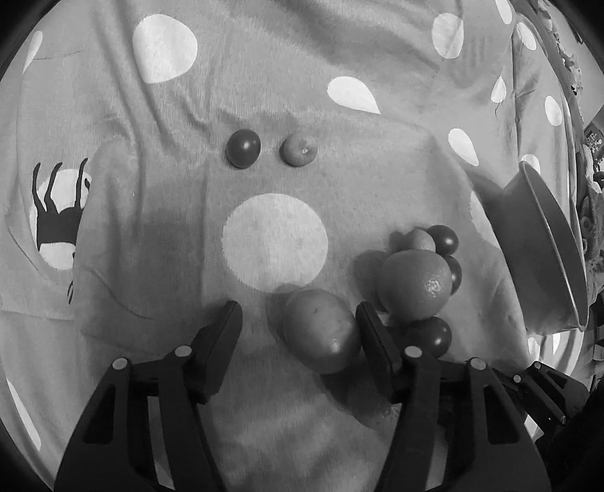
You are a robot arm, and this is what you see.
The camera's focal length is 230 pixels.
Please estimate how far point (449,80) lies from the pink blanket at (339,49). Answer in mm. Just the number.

180

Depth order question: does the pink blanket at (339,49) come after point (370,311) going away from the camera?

yes

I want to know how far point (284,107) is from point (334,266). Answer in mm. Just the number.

129

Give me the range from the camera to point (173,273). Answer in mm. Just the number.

121

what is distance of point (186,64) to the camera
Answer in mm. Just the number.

120

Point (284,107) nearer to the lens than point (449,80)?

yes

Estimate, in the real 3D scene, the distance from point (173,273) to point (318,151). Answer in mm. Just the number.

146

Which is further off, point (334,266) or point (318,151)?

point (318,151)

